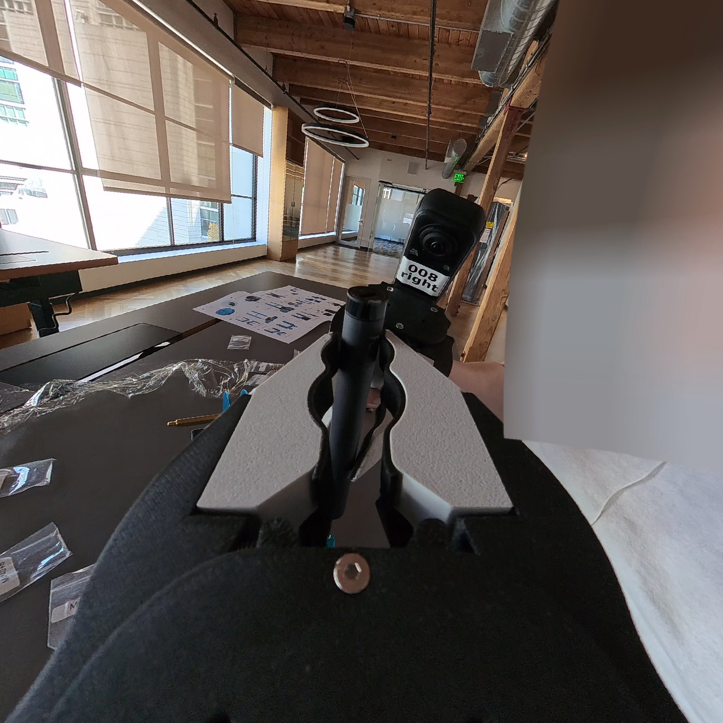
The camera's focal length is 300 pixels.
Q1. what's the gap in depth from the surface at (52, 99) to the surface at (288, 49)
A1. The gap is 1.47 meters.

Q2. what's the gap in depth from the dark grey pen-shaped screwdriver at (350, 395) to the surface at (22, 8)
A2. The gap is 2.27 meters.

Q3. what's the gap in depth from the surface at (87, 311) to the surface at (197, 114)
A3. The gap is 1.29 meters.

Q4. what's the gap in depth from the printed sheet at (270, 311) to the surface at (172, 200)
A4. The gap is 3.48 meters.

Q5. What's the distance to the surface at (49, 66) from the camera position?
A5. I'd estimate 2.65 meters.

Q6. Let me check the distance from the surface at (172, 200) to the dark grey pen-shaped screwdriver at (350, 395).
A6. Best guess: 5.44 meters.

Q7. How far is the surface at (52, 99) to the printed sheet at (270, 311)?
A7. That's roughly 3.96 meters.

